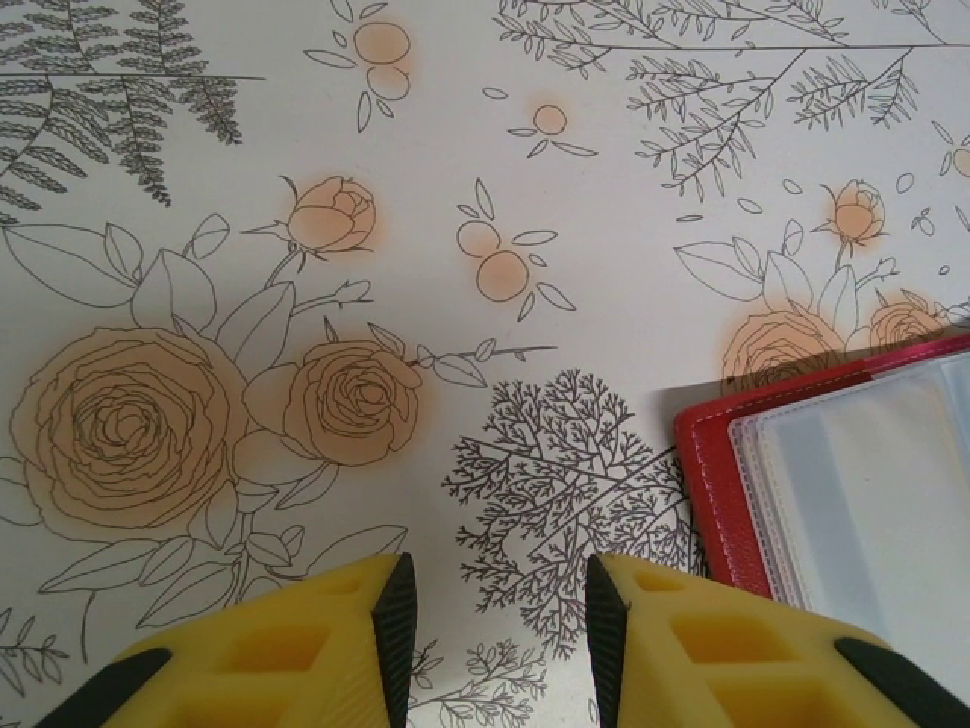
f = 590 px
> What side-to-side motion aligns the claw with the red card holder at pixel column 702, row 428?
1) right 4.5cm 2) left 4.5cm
1
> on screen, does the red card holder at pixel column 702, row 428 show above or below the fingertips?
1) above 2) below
1
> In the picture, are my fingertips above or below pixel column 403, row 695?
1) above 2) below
1
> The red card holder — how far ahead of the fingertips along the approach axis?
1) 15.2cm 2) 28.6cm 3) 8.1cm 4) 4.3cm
4
